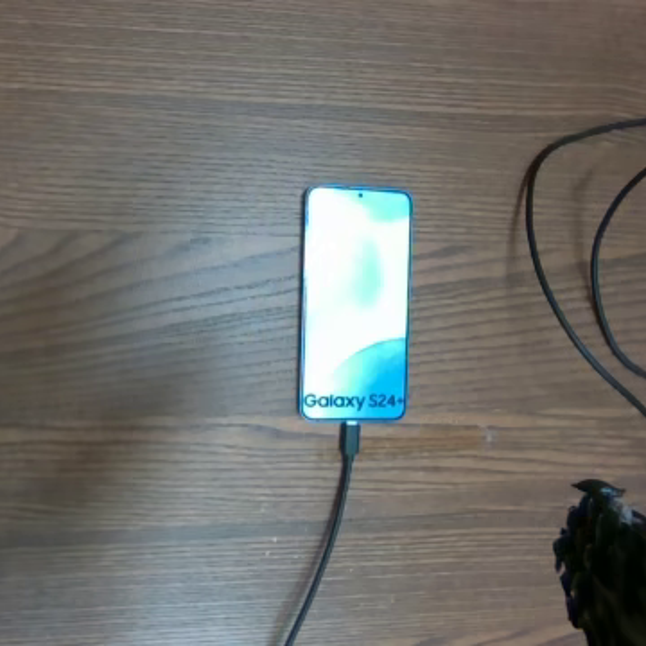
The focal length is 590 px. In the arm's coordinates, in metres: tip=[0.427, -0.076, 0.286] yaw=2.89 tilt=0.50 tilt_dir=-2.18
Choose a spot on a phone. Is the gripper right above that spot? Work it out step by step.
Phone: pixel (357, 218)
Going straight down, the gripper lands at: (162, 377)
Error right in the image ≈ 0.128 m
Error up in the image ≈ 0.108 m
Image right, in the arm's axes = (cos(yaw), sin(yaw)) = (cos(2.89), sin(2.89)) = (-0.969, 0.249)
Image up, in the arm's axes = (-sin(yaw), cos(yaw)) = (-0.249, -0.969)
Move = error right × image right + error up × image up = 0.128 × (-0.969, 0.249) + 0.108 × (-0.249, -0.969) = (-0.151, -0.073) m
New position = tip + move = (0.427, -0.076) + (-0.151, -0.073) = (0.276, -0.149) m
Distance to move = √((-0.151)² + (-0.073)²) = 0.168 m
Lined up (within 0.02 m)? 0.168 ≥ 0.02, so no
